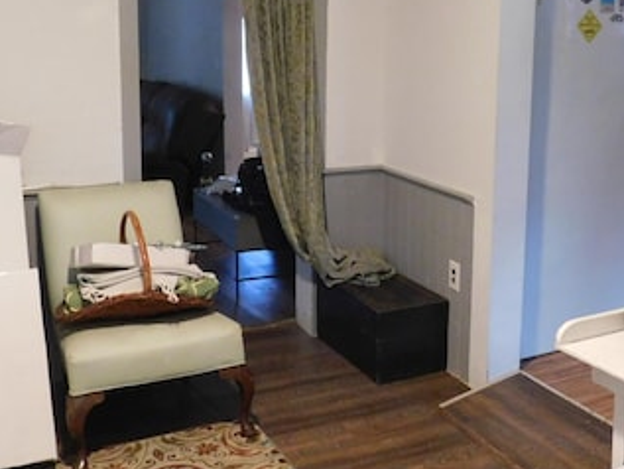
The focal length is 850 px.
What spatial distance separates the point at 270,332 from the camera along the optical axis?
426 cm

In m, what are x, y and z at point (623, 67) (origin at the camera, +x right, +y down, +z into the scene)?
(1.38, -0.74, 3.66)

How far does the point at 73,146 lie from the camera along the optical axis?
352 cm

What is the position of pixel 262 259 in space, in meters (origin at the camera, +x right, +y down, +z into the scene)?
(-0.31, 0.15, 5.39)

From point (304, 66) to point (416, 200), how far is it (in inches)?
31.1

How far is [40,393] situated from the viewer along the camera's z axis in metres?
2.89

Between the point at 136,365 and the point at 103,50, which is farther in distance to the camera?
the point at 103,50

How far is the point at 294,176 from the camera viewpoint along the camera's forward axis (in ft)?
12.7

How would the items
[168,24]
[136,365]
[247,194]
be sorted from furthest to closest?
[168,24] → [247,194] → [136,365]

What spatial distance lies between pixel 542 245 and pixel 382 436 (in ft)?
3.64

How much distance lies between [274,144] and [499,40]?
1.14m

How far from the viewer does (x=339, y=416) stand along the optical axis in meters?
3.37

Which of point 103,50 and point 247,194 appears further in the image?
point 247,194

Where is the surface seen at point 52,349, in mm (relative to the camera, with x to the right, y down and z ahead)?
(-1081, 474, 3646)

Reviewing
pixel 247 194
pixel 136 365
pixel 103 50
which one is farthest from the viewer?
pixel 247 194

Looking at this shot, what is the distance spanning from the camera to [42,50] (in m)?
3.40

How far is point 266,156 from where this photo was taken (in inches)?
150

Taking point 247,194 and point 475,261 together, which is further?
point 247,194

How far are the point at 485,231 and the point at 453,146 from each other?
397mm

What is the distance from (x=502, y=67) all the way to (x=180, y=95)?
387cm

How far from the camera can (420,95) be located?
3742 millimetres

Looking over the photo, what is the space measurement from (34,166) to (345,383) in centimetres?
157

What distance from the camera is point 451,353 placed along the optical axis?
3739 millimetres
